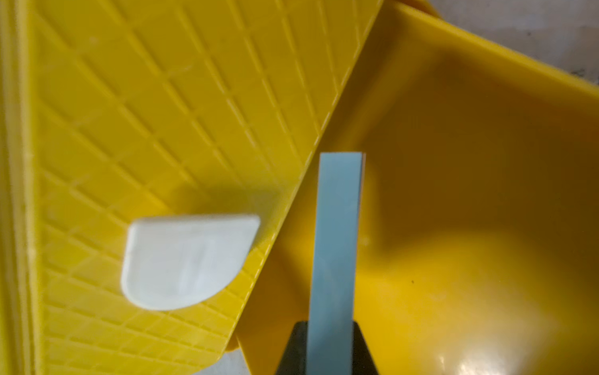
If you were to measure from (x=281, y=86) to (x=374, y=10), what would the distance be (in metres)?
0.032

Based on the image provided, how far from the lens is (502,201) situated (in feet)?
0.362

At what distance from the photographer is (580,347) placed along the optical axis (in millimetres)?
92

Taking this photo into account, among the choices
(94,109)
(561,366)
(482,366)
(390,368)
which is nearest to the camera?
(94,109)

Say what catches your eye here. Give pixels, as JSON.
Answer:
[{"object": "light blue sticky note", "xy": [334, 240]}]

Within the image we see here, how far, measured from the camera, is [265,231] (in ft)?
0.333

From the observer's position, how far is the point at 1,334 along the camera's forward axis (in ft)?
0.237

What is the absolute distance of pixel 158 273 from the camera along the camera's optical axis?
7.7 cm

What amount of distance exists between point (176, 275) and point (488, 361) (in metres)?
0.135

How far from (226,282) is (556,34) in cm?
15.6

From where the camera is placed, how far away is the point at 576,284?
0.093 meters

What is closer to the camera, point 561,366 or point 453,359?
point 561,366

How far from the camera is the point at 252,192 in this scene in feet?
0.286

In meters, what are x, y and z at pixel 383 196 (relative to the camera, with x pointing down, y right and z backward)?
(0.005, 0.050, -0.154)

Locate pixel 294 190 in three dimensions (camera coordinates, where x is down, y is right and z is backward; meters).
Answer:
(0.001, -0.001, -0.097)

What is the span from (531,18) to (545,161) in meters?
0.059

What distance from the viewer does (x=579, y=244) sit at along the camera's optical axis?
92 mm

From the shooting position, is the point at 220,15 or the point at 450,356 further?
the point at 450,356
